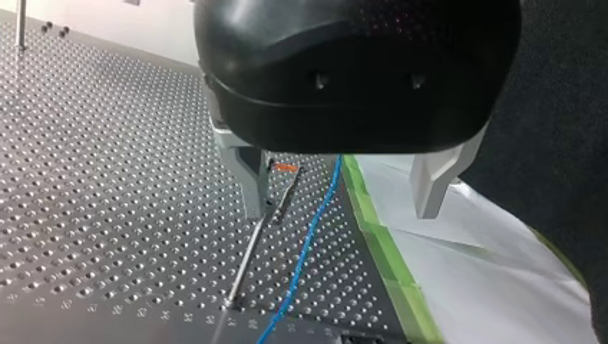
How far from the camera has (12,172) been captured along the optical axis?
0.468 m

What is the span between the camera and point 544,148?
856mm

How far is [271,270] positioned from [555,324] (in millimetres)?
422

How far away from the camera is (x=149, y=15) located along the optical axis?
122.9 centimetres

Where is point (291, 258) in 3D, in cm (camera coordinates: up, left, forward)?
(-8.7, 2.0, 51.7)

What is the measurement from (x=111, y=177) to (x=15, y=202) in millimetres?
107

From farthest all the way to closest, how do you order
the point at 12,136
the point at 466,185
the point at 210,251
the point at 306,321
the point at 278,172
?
the point at 466,185
the point at 278,172
the point at 12,136
the point at 210,251
the point at 306,321

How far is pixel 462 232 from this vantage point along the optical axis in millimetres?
749

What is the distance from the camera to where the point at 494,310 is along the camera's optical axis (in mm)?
586

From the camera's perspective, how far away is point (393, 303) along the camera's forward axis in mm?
516

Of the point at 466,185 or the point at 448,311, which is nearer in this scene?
the point at 448,311

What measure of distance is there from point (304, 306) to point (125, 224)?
0.210 meters

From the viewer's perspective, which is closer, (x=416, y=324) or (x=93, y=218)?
(x=93, y=218)

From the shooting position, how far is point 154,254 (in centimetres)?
44.4

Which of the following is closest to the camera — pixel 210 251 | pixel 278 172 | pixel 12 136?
pixel 210 251

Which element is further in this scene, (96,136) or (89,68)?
(89,68)

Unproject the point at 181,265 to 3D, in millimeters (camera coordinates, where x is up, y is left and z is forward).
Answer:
(-82, 130, 445)

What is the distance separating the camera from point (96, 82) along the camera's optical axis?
0.709m

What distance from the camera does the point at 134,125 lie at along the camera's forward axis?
641mm

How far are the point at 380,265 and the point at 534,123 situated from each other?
51.3cm

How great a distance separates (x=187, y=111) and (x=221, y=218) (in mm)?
284

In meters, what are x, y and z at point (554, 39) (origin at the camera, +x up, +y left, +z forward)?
(0.278, -0.466, 0.831)

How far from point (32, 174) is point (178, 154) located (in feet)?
0.611
